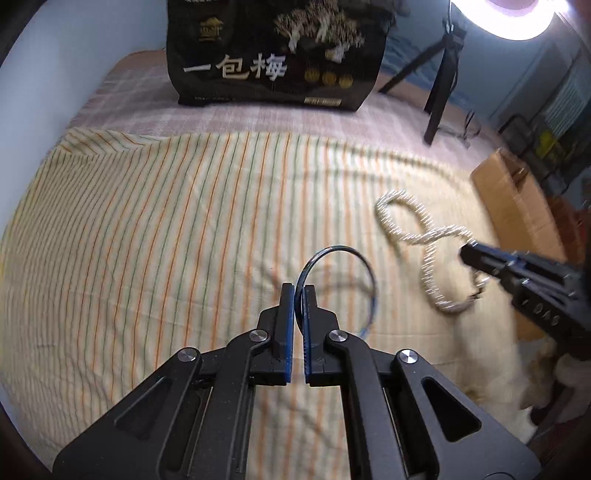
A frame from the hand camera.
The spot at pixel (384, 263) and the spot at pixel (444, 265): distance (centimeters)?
7.2
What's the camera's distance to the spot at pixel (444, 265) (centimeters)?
18.4
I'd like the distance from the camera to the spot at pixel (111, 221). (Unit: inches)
5.5
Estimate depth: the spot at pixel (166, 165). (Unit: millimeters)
170
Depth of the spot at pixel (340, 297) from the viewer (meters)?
0.156
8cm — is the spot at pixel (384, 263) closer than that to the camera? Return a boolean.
False
